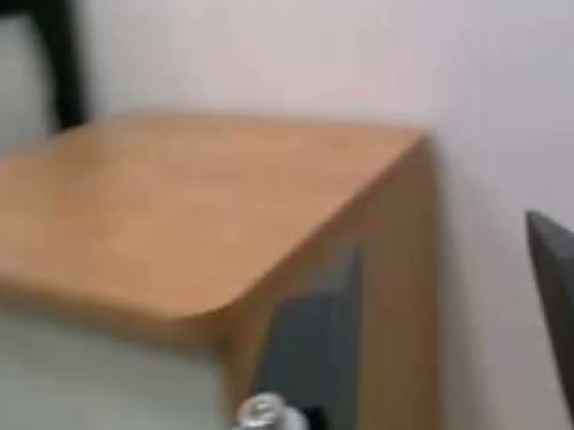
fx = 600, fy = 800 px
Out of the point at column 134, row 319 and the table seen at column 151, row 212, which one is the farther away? the table seen at column 151, row 212
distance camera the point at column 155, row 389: 0.385 m
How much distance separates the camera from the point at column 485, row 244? 0.588 m
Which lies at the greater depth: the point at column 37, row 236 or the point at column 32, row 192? the point at column 32, row 192
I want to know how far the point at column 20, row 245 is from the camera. 0.445 m
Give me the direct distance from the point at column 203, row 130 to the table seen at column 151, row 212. 0.210 m
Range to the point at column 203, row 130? 0.669 m
